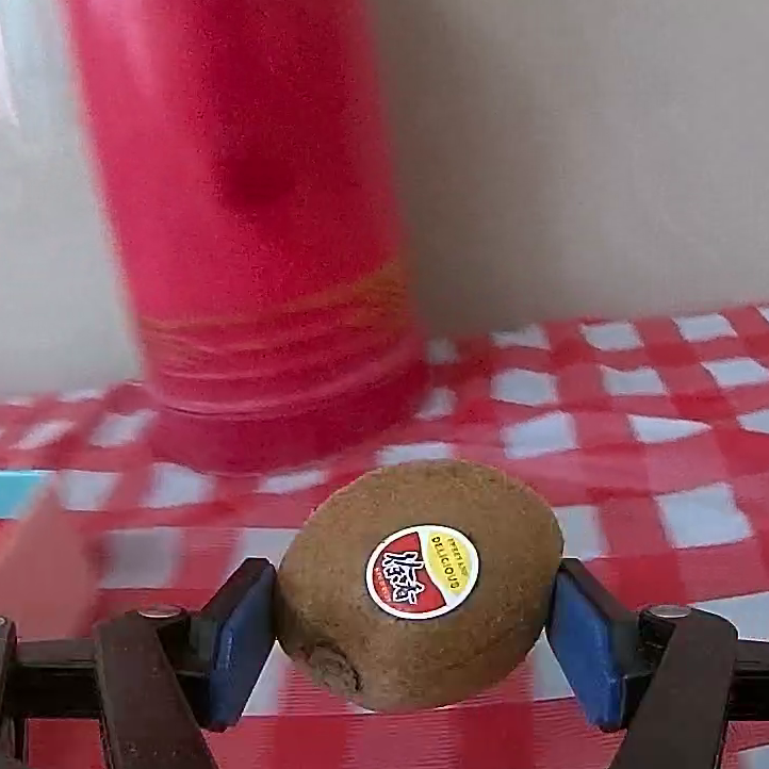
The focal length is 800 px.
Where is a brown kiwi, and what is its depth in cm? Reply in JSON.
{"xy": [346, 631], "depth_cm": 12.6}
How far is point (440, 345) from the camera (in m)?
0.464
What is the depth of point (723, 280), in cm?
47.5
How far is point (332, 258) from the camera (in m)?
0.340
